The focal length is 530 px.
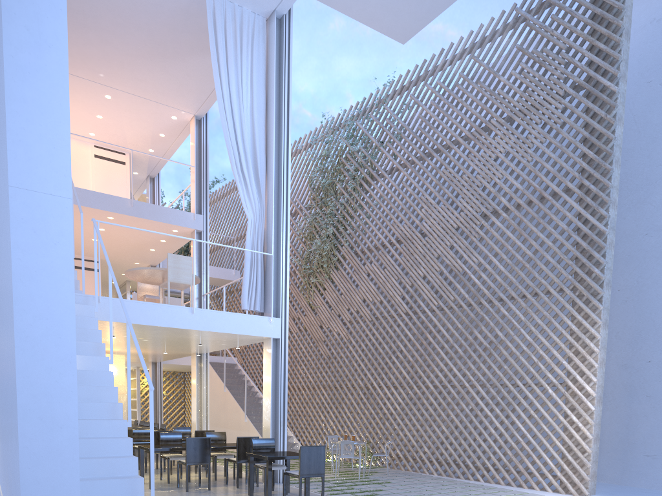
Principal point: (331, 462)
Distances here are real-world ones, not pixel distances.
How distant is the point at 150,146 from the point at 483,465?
5442 millimetres

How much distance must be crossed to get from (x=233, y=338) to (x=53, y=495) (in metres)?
2.83

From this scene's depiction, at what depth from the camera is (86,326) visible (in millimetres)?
3433

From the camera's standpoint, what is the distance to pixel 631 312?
4886 millimetres

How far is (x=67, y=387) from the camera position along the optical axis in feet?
6.30

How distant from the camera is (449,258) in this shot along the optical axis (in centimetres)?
515

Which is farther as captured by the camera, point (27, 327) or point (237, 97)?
point (237, 97)

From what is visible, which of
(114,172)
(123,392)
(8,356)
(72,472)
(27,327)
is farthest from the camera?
(114,172)

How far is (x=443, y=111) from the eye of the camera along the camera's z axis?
5123 mm

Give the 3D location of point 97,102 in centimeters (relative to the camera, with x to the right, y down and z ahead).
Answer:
(-241, -371, 548)

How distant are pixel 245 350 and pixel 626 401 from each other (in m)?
5.31

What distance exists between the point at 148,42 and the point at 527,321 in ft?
13.2

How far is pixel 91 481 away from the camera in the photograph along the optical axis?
2502mm

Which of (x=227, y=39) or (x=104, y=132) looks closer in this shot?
(x=227, y=39)

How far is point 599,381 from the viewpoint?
14.0 feet

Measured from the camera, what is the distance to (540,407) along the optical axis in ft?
14.8

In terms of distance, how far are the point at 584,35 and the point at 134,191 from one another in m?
6.11

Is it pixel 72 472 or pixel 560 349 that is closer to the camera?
pixel 72 472

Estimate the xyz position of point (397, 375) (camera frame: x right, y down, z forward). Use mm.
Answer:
(723, -931, 5747)

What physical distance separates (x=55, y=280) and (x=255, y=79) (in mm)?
3386

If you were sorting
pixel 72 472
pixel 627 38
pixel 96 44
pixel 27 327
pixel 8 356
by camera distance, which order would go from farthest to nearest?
pixel 96 44 > pixel 627 38 > pixel 8 356 > pixel 72 472 > pixel 27 327

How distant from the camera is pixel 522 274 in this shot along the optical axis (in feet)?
15.0

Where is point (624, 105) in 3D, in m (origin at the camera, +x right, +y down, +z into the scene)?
(2.25, -2.73, 4.08)
